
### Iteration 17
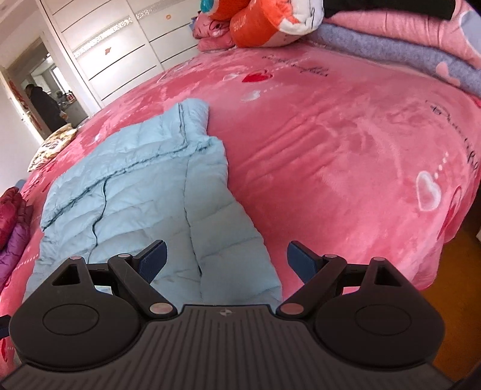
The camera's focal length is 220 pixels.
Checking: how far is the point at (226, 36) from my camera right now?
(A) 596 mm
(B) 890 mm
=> B
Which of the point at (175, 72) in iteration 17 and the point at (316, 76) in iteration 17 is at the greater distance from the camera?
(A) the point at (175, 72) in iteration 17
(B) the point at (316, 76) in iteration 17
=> A

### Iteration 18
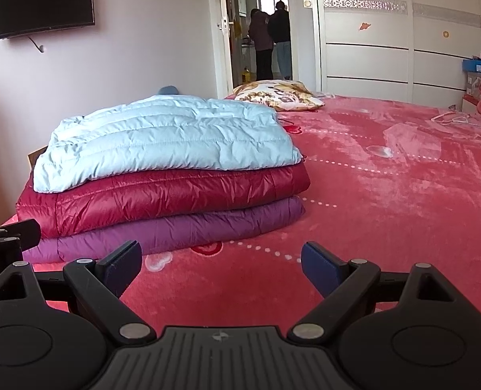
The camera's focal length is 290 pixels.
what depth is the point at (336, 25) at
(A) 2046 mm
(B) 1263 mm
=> A
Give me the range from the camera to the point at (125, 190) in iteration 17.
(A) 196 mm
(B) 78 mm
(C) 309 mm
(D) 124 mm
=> C
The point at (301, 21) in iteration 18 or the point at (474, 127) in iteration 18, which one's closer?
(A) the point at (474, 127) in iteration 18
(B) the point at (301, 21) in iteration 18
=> A
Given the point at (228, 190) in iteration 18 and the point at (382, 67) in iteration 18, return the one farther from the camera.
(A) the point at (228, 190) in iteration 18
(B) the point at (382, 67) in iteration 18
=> B
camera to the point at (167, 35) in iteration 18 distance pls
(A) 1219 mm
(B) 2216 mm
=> B
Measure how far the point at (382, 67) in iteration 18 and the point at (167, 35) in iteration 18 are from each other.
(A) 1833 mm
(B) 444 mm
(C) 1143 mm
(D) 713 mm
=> A
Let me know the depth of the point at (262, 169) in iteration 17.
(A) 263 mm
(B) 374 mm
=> A
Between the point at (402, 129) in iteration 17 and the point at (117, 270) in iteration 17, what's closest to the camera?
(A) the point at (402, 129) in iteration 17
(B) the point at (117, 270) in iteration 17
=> B
